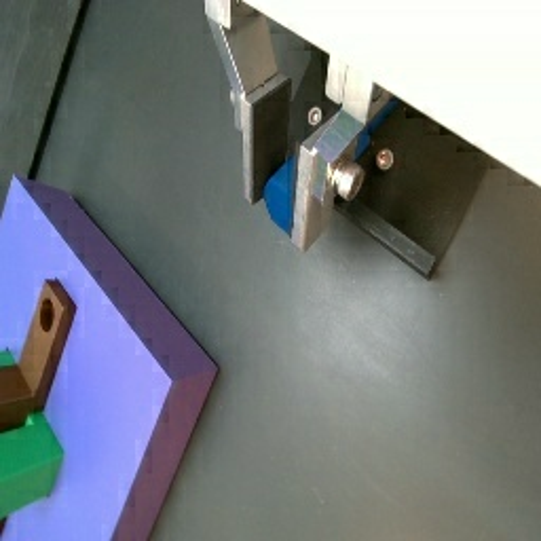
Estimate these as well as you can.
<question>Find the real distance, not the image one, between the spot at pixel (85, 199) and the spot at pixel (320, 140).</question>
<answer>Roughly 30.4 centimeters in a straight line.</answer>
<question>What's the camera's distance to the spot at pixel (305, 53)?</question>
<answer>Depth: 23.3 centimeters.</answer>
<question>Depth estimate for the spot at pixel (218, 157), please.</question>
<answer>Roughly 26.2 centimeters from the viewpoint.</answer>
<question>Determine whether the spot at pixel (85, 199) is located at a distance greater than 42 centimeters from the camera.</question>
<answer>no</answer>
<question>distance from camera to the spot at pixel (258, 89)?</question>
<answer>The camera is 13.1 centimeters from the spot at pixel (258, 89).</answer>
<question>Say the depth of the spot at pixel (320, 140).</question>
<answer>Close to 10.9 centimeters.</answer>
